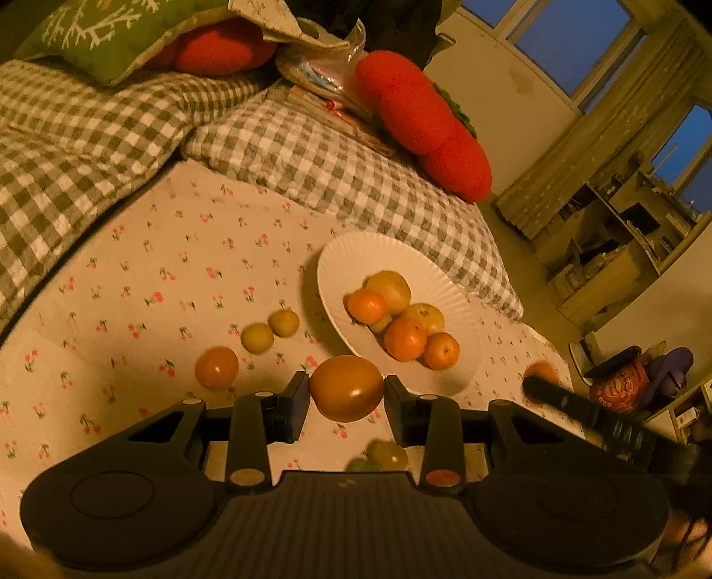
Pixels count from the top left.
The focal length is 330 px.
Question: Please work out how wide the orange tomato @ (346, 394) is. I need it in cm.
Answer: 3

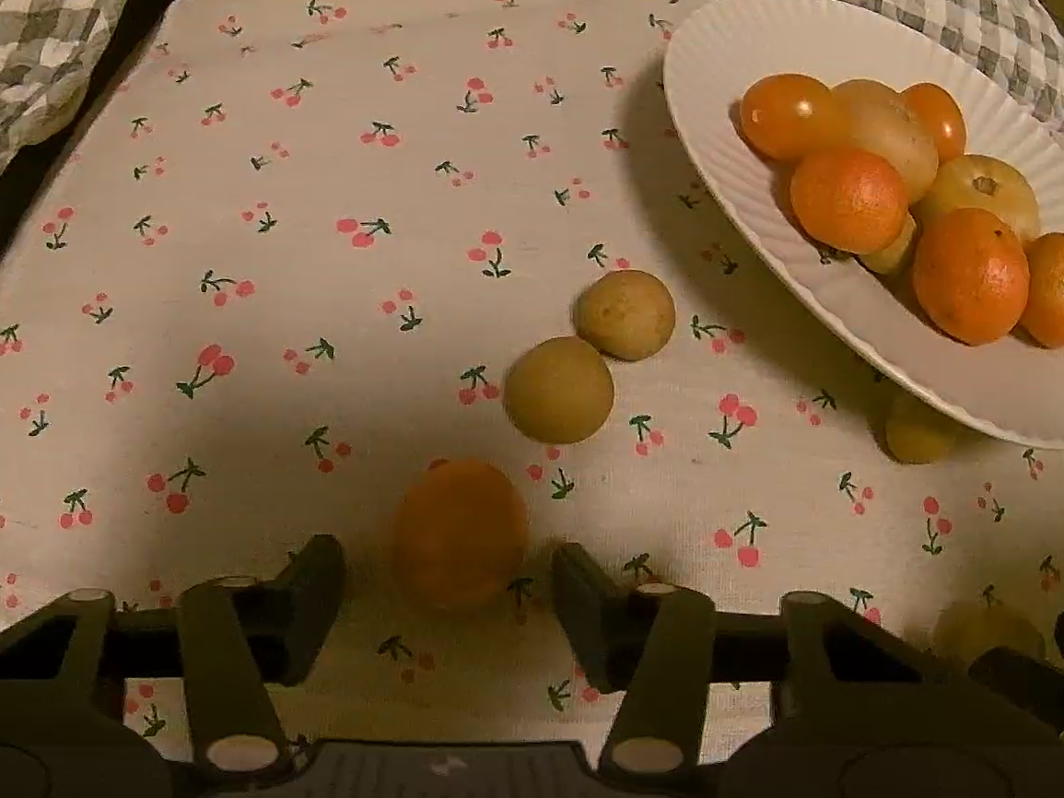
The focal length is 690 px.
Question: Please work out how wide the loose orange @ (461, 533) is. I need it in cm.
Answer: 3

